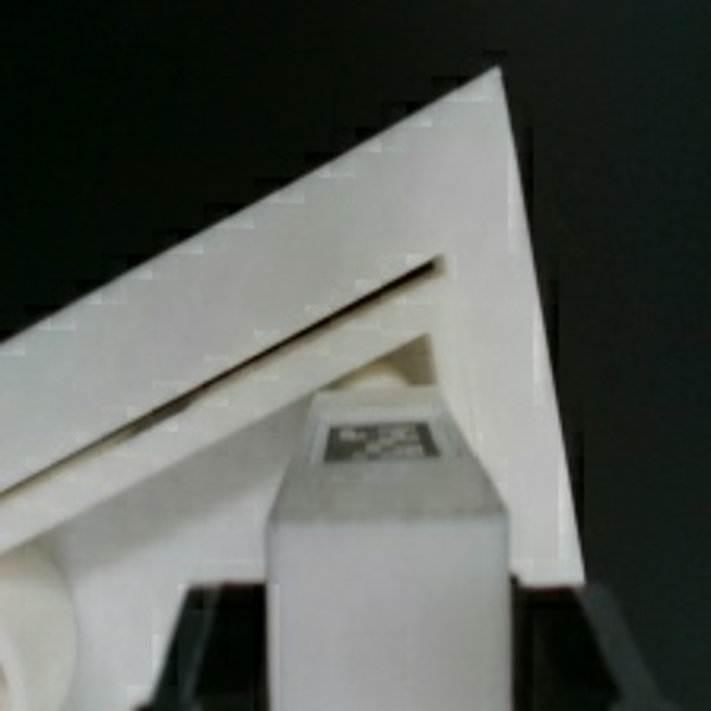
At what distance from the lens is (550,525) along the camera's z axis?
0.12m

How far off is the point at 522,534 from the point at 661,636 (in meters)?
0.07

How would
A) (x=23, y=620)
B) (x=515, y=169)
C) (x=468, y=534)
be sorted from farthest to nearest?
(x=23, y=620) > (x=515, y=169) > (x=468, y=534)

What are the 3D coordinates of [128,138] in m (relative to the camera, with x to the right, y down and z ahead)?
(-0.069, -0.035, 0.149)

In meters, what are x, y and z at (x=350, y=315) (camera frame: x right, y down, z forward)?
(-0.002, -0.005, 0.123)

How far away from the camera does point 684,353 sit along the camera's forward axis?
0.487ft

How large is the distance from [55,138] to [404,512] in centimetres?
13.8

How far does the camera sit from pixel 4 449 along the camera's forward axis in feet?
0.42

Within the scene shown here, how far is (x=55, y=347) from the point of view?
124 mm

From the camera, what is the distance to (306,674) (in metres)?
0.06

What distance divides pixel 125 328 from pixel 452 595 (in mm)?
94

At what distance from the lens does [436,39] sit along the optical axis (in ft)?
0.48

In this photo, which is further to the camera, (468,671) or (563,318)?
(563,318)

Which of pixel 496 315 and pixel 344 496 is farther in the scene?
pixel 496 315

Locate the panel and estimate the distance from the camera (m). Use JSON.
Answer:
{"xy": [287, 318], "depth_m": 0.122}

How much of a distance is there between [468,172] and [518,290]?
0.065ft

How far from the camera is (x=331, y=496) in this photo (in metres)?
0.07

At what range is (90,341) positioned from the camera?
12.4 centimetres

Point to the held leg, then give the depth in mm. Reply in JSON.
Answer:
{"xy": [388, 525], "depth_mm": 62}
